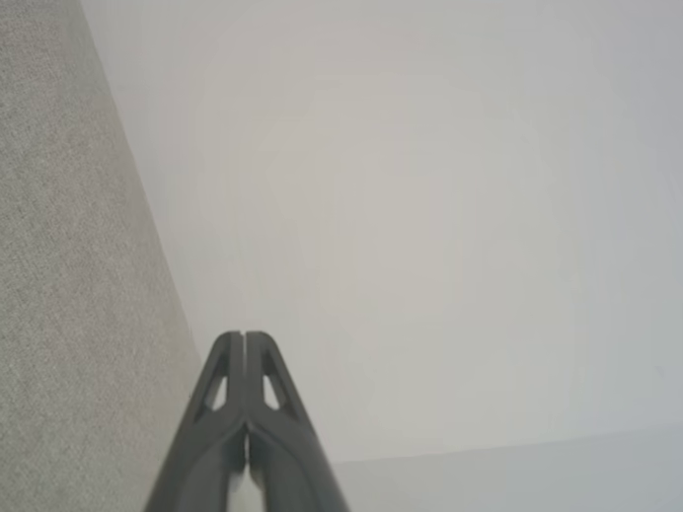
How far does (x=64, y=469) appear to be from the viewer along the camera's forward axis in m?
0.209

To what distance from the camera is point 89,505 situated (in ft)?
0.735

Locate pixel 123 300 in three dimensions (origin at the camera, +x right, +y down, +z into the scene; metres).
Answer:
(-0.141, 0.028, 0.295)

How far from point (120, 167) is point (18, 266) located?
16.1cm

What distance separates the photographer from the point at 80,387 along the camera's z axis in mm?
231

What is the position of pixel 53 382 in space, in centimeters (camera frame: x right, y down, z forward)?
(-13.7, 6.1, 21.0)

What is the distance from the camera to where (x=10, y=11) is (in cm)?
22.5

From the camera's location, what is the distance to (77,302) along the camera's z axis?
24.1cm

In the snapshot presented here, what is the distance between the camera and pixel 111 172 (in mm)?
316

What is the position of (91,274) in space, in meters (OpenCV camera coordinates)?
(-0.145, 0.010, 0.261)

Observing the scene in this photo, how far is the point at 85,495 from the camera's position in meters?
0.222

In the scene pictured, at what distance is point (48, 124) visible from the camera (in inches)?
9.63

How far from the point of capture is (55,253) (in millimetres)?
228
